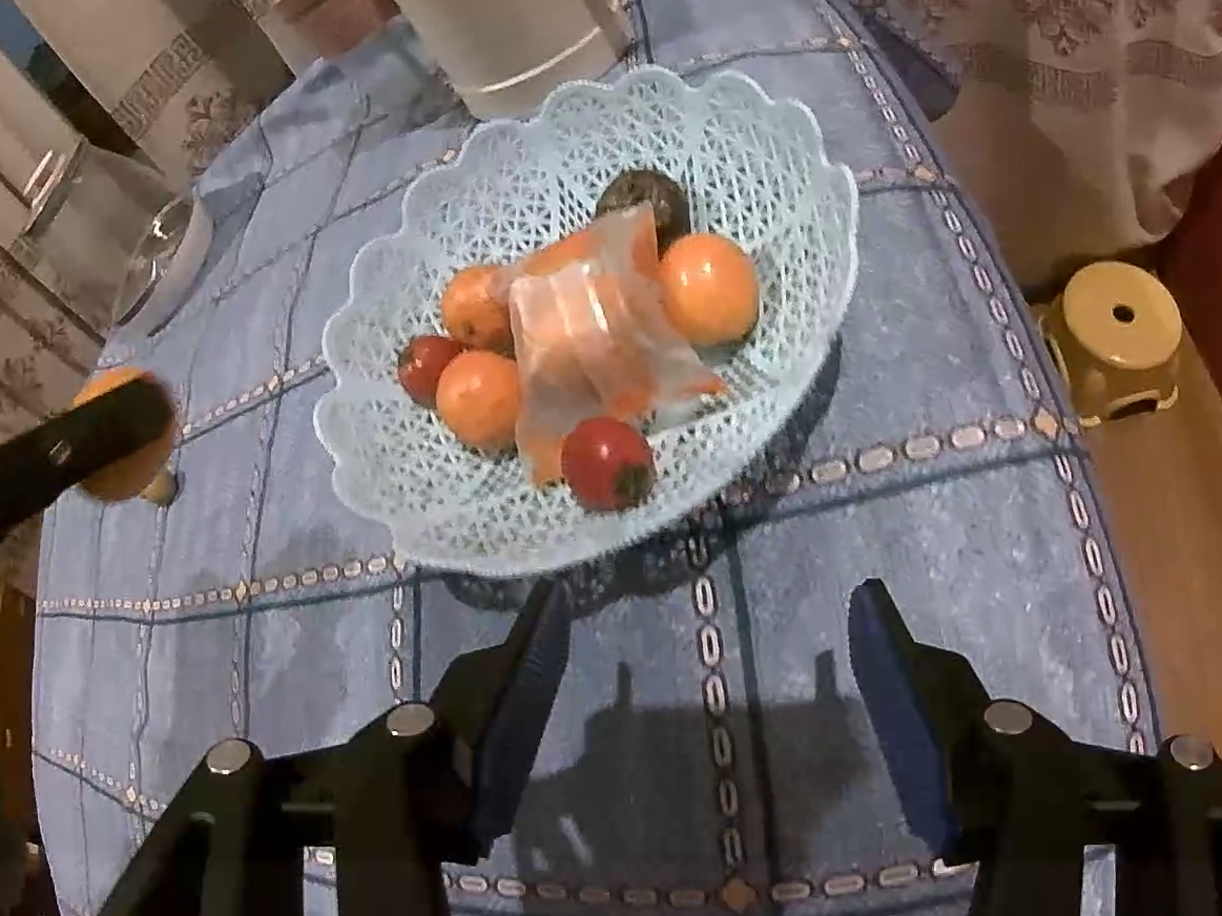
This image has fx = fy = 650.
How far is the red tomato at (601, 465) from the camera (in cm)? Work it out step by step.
Actual size ≈ 2.9 cm
Endpoints: (562, 473), (653, 455)
Size in the image = √((653 − 562)² + (473 − 455)²) = 93 px
Depth = focal length × actual size / size in the image = 650 × 2.9 / 93 = 20.3 cm
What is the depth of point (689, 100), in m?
0.24
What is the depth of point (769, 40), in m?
0.33
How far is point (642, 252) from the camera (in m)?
0.21
